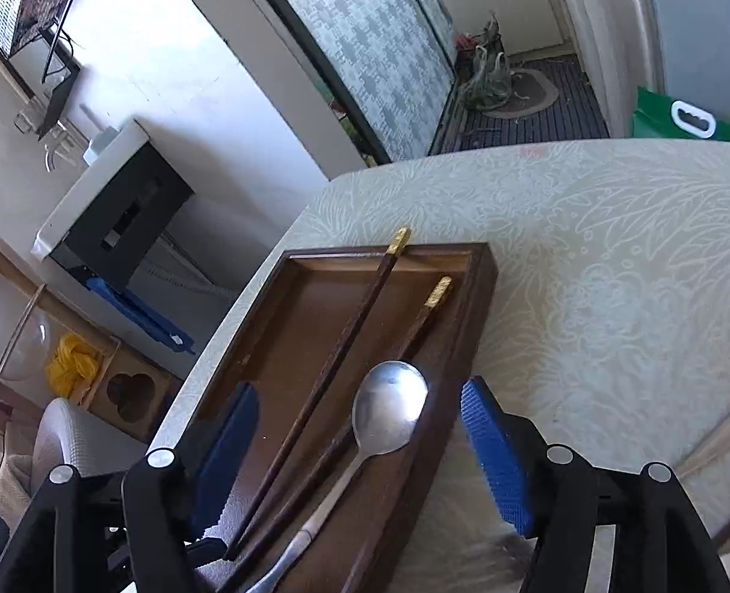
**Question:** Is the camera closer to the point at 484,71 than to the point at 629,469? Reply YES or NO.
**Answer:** NO

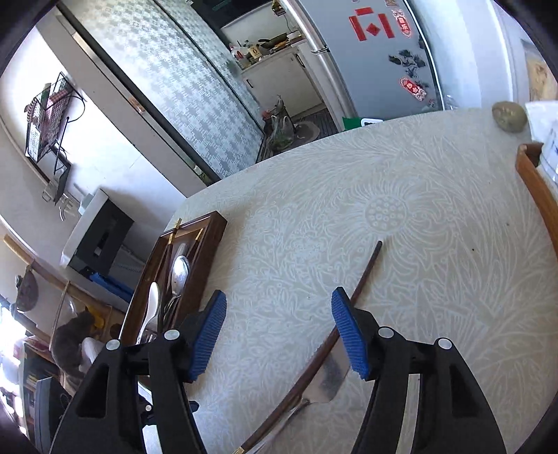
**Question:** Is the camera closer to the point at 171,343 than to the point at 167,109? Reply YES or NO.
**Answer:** YES

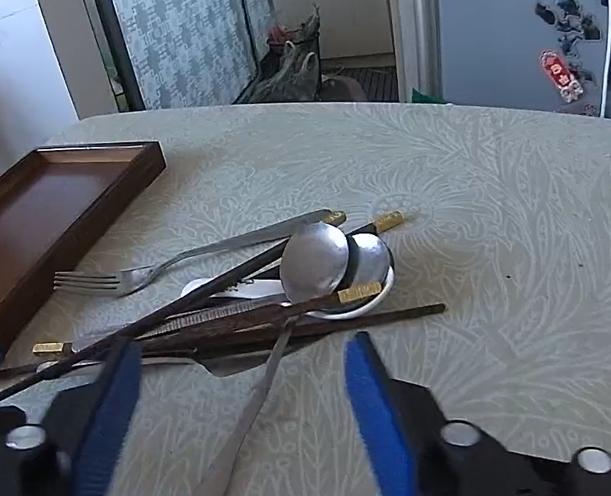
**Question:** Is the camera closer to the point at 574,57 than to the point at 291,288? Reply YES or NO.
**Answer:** NO

